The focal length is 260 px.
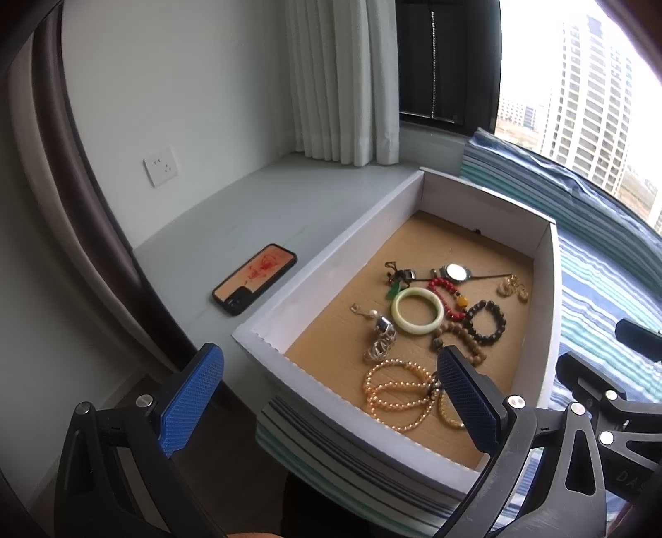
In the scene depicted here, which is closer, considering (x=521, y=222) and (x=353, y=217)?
(x=521, y=222)

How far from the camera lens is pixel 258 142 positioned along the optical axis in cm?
73.9

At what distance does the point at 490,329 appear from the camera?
31.4 cm

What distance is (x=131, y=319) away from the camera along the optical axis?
0.436 m

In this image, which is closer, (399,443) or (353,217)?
(399,443)

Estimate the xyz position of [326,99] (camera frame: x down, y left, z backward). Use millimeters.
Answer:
(-513, 6, -629)

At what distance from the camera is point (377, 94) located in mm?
584

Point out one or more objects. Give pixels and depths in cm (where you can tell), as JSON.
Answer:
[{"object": "white cardboard box", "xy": [331, 265], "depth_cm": 32.5}, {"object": "watch", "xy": [455, 272], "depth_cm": 38.4}, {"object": "phone", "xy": [255, 277], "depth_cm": 42.2}, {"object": "pale jade bangle", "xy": [418, 311]}, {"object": "wall socket", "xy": [161, 166], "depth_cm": 52.6}, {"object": "pearl strand", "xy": [396, 389]}]

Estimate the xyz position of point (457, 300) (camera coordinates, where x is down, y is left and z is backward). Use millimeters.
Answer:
(41, -194, -347)

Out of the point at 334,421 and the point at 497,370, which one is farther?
the point at 497,370

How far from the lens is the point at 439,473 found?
13.2 cm

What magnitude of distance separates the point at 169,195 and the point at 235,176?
8.94 inches

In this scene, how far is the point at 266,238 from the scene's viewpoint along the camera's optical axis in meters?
0.508

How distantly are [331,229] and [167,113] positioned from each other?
53.7 centimetres

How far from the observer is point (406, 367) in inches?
11.59

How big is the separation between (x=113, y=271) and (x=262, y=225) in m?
0.367

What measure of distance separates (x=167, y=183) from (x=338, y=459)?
72.0cm

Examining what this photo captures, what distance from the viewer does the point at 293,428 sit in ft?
0.825
